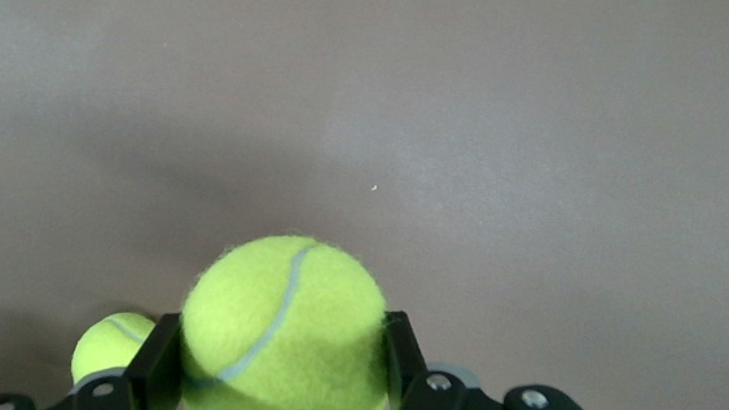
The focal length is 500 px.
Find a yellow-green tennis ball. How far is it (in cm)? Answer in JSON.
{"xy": [284, 370], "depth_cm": 12.3}
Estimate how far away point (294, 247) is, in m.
0.15
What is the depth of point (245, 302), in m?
0.13
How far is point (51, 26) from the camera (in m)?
0.42
